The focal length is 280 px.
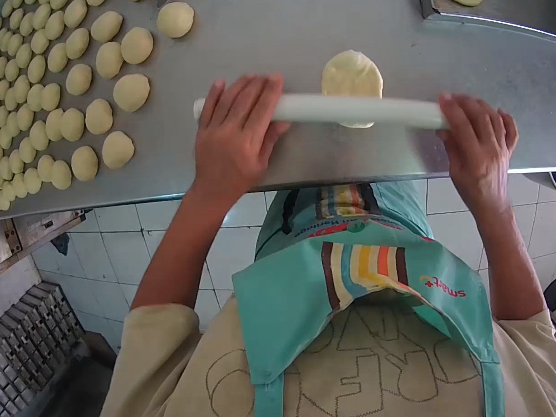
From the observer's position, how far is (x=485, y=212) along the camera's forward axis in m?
0.265

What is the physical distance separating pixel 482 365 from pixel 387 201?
0.369 metres

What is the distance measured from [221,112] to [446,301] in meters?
0.301

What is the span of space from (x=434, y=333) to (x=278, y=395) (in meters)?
0.140

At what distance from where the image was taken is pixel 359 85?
0.330 m

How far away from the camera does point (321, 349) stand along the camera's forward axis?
205mm

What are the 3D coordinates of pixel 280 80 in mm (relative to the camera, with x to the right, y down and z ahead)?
(0, -141, 287)

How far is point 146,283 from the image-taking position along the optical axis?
1.035ft

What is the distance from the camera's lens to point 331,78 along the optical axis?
335mm

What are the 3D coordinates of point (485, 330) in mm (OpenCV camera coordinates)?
(180, 112, 179)

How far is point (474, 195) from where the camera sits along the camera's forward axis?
269 millimetres

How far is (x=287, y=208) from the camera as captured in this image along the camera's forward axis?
49.0 centimetres

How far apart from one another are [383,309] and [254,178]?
19.4cm

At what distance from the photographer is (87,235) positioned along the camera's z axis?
1720 mm

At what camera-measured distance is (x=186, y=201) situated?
316 mm

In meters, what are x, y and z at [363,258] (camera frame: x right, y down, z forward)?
(0.089, 0.054, 0.283)
